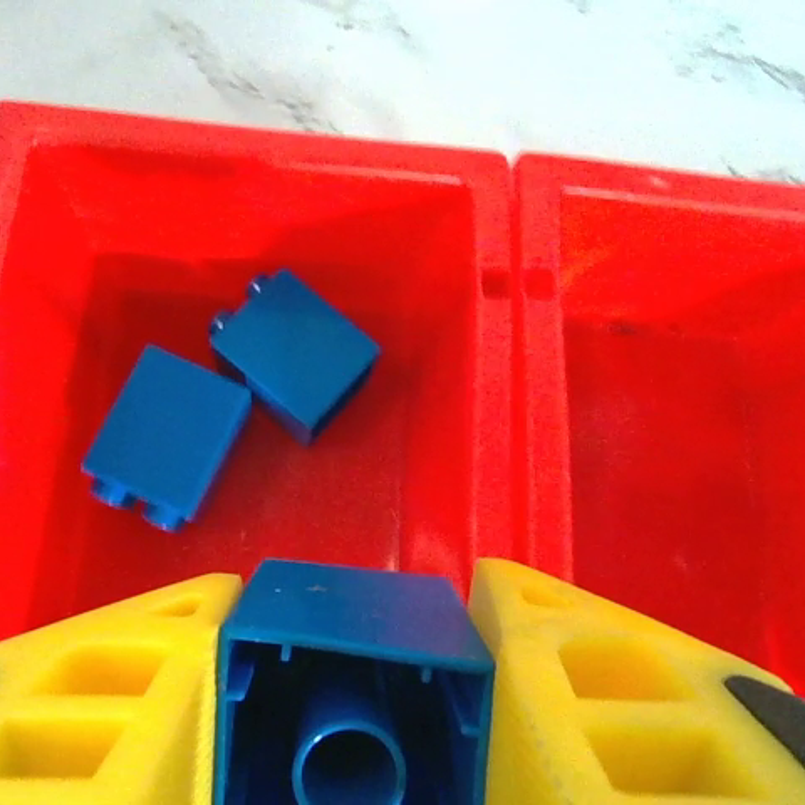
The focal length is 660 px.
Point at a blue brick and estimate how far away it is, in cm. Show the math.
Position in the image: (299, 353)
Endpoints: (245, 304), (346, 400)
Apparent size = √((346 - 245)² + (400 - 304)²) = 139 px
Real size ≈ 4.0 cm
Depth = focal length · real size / apparent size = 660 · 4.0 / 139 = 19.0 cm
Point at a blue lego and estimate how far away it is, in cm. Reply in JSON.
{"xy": [358, 671], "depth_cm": 8.1}
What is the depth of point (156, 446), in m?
0.175
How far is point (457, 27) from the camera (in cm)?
26.1
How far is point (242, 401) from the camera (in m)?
0.181
